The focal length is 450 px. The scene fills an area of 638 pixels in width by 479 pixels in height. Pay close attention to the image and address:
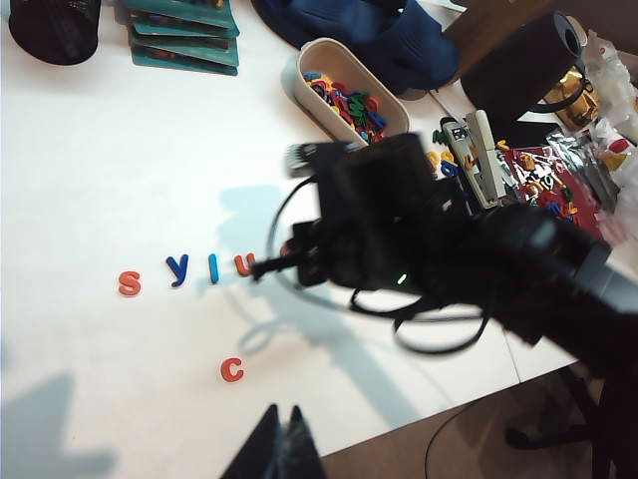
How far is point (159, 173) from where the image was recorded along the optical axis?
505 mm

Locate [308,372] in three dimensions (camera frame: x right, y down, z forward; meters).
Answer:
(-0.021, 0.149, 0.512)

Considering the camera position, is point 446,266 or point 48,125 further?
point 48,125

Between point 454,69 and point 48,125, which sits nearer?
point 48,125

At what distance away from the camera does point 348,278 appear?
0.357 metres

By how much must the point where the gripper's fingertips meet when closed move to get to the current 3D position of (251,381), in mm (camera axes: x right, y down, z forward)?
(-71, 111, 383)

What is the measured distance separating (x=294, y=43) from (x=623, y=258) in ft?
2.490

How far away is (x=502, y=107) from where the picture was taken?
83.4 cm

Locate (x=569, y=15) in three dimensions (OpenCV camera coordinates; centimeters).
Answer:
(50.8, -47.3, 95.2)

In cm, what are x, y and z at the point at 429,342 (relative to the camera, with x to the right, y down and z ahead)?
(13.6, 13.7, 60.8)

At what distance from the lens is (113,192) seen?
1.556 feet

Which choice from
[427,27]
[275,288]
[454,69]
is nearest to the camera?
[275,288]

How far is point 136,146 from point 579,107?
0.908 meters

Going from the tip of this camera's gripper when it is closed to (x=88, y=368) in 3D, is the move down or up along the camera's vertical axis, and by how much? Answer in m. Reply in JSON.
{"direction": "down", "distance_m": 0.078}

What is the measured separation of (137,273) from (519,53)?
710 mm

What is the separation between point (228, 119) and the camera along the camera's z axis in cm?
57.5

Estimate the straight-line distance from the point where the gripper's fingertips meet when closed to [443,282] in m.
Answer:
0.201

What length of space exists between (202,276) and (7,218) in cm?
18.6

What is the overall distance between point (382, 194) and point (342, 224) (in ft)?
0.298

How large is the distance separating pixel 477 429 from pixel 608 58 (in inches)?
44.89

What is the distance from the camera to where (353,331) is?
55.9cm

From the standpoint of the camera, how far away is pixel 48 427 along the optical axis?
0.383 meters

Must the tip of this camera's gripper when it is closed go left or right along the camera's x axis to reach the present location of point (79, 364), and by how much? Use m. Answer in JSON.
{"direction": "left", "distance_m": 0.214}

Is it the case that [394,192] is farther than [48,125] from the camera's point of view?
No

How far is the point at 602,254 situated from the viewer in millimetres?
263

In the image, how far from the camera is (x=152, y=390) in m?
0.431

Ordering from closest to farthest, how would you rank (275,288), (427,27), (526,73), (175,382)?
(175,382) < (275,288) < (427,27) < (526,73)
